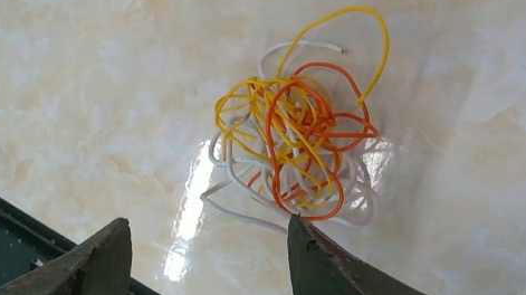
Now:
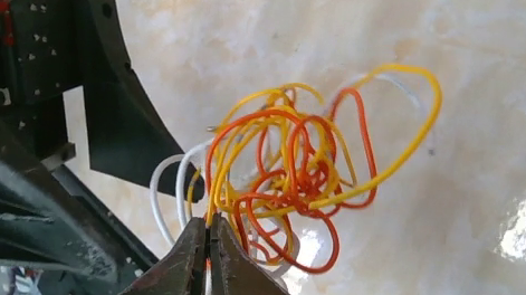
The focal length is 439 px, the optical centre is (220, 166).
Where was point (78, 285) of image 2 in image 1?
out of view
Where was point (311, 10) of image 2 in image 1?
out of view
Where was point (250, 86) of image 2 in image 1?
[82, 10]
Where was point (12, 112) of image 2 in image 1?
out of view
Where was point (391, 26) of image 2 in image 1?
out of view
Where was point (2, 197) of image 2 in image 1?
out of view
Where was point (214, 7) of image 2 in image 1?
out of view
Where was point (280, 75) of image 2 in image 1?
out of view
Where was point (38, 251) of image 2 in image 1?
moved
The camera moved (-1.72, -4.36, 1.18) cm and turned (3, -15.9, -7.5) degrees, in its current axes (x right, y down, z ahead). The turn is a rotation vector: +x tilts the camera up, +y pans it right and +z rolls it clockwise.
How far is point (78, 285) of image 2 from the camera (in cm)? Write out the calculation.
In image 1: out of view, so can't triangulate
Estimated depth ~ 42.7 cm
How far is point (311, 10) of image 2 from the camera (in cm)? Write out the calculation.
In image 1: out of view, so can't triangulate
Estimated depth ~ 29.3 cm
